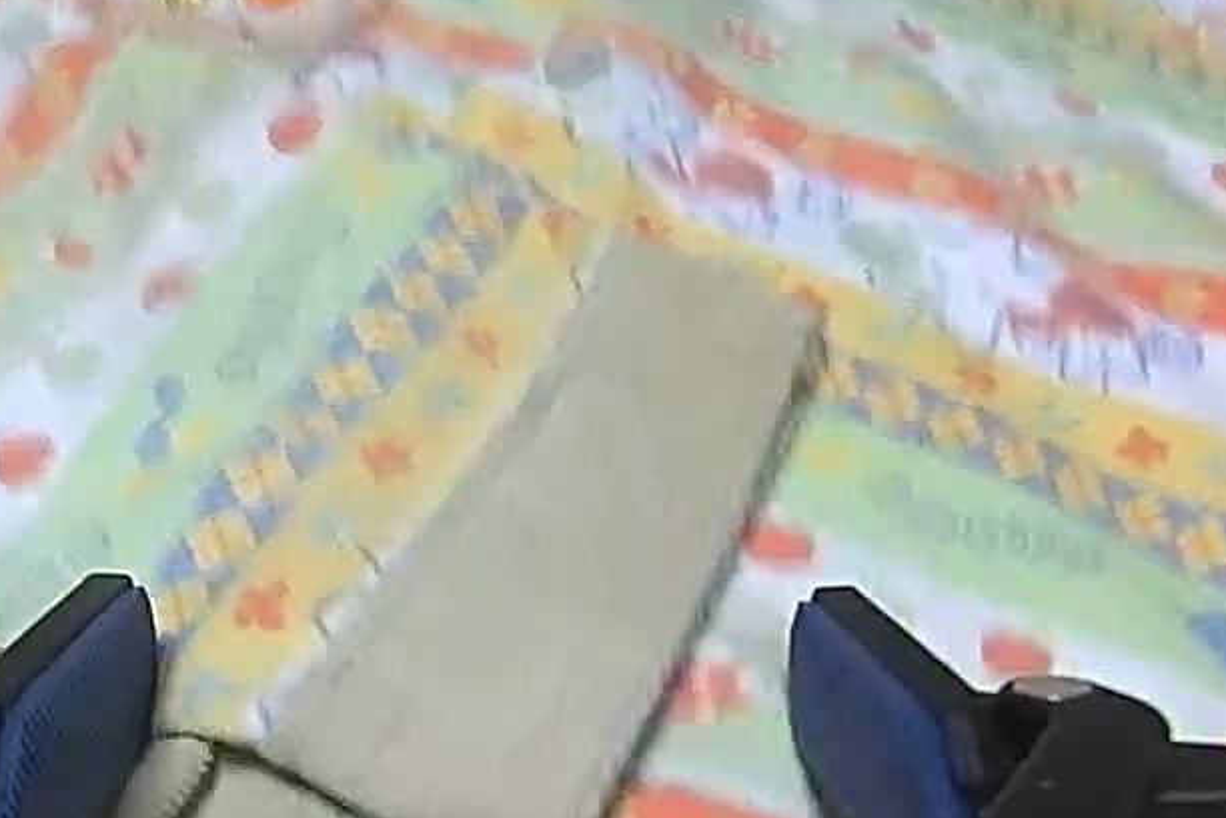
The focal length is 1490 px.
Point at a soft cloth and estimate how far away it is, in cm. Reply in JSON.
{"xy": [487, 698], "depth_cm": 16.2}
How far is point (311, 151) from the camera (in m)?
0.228
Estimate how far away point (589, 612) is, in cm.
17.4
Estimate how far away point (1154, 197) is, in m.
0.241
